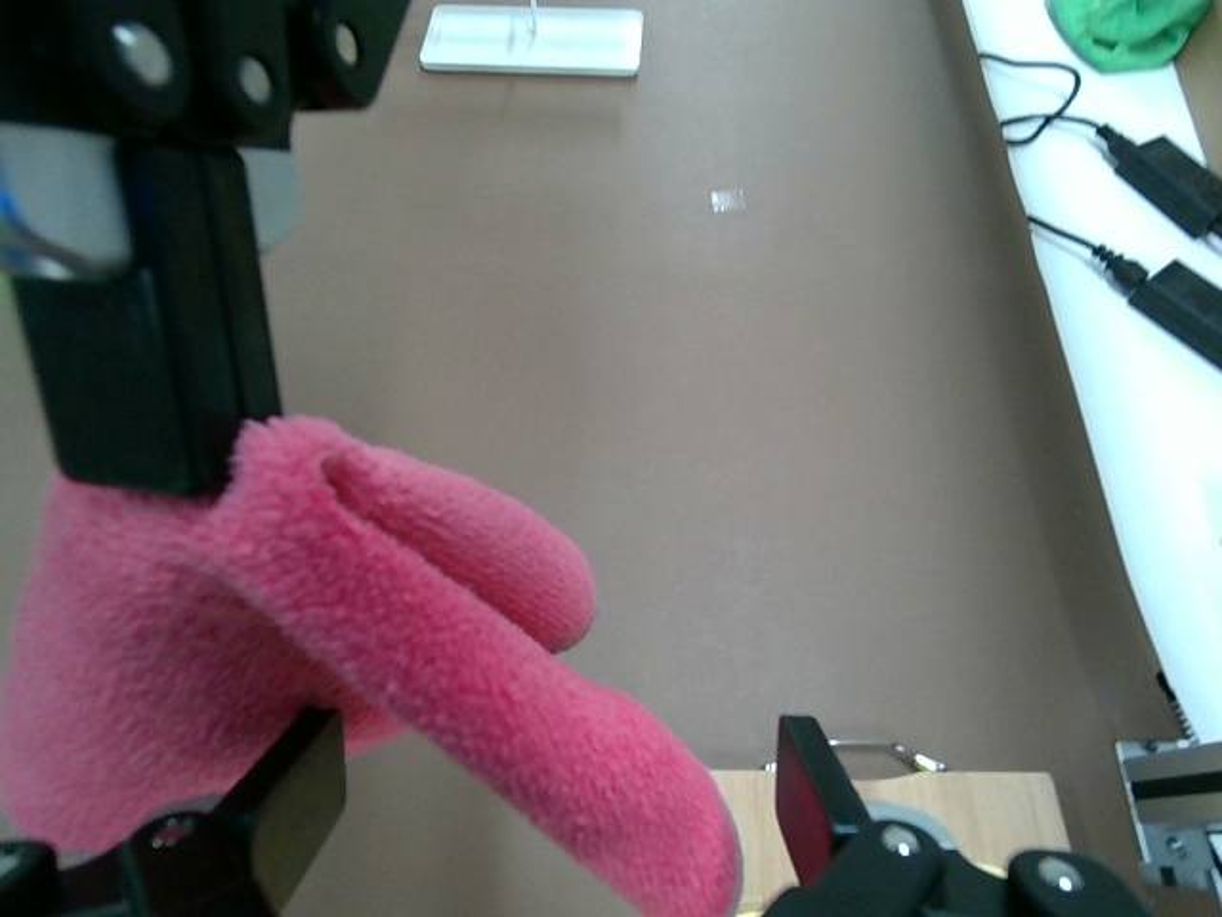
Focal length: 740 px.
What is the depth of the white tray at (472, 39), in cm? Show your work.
Real span: about 23.8 cm
Edges: (427, 37), (640, 43)
Span in pixels = sqrt((640 - 427)^2 + (43 - 37)^2) = 213 px
Distance from the camera = focal length * real span / span in pixels = 740 * 23.8 / 213 = 82.7 cm
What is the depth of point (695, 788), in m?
0.122
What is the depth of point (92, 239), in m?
0.090
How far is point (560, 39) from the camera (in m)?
0.815
